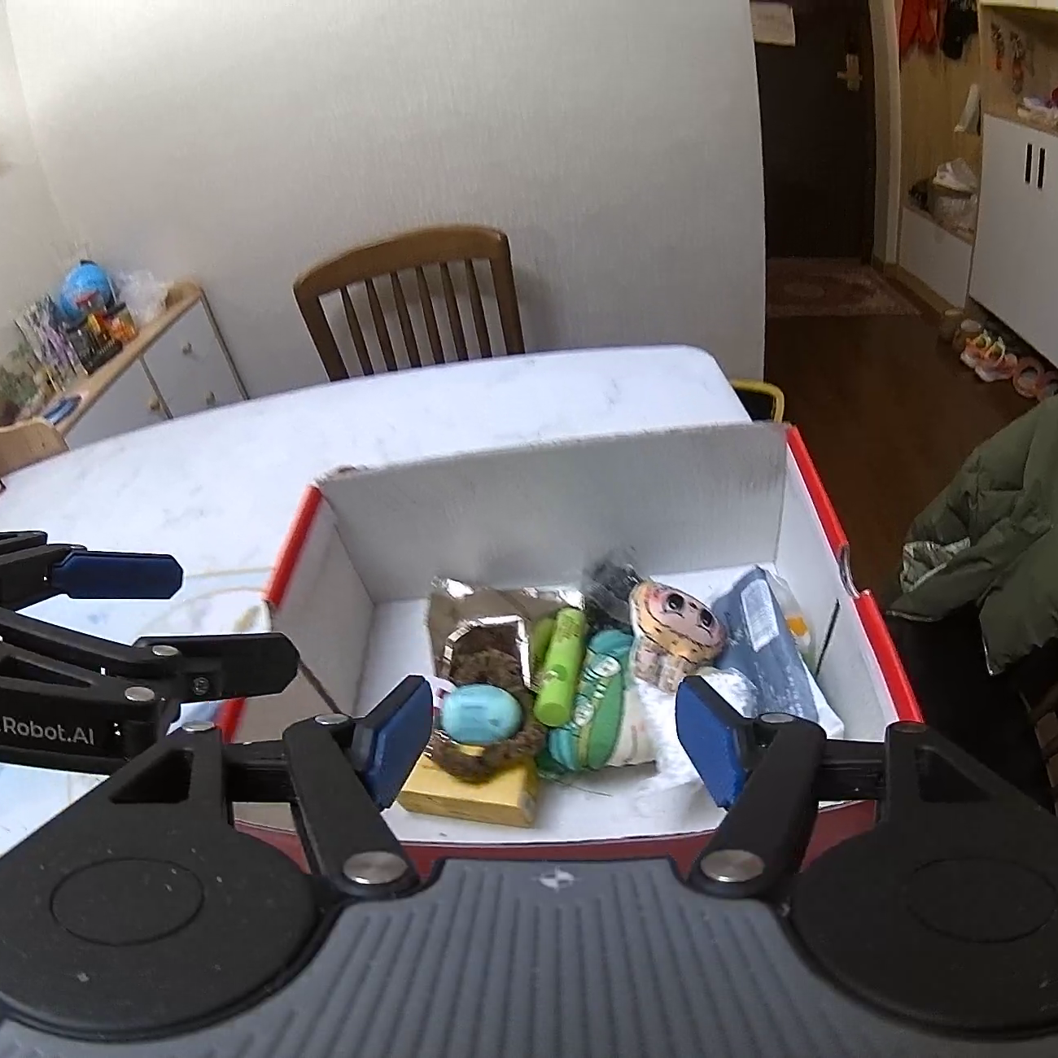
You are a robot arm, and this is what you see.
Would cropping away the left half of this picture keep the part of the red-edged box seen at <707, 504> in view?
yes
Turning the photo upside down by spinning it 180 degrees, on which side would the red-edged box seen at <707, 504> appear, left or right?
left
